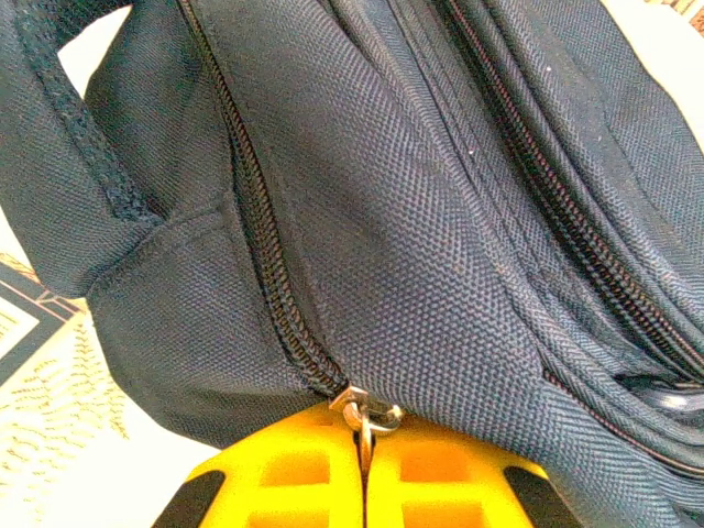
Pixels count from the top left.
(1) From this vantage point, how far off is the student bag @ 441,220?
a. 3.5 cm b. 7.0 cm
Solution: b.
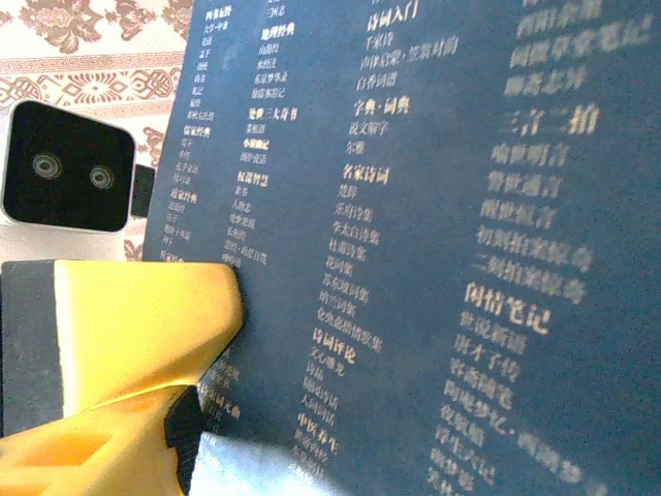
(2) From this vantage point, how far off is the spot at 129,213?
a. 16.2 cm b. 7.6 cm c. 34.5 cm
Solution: a.
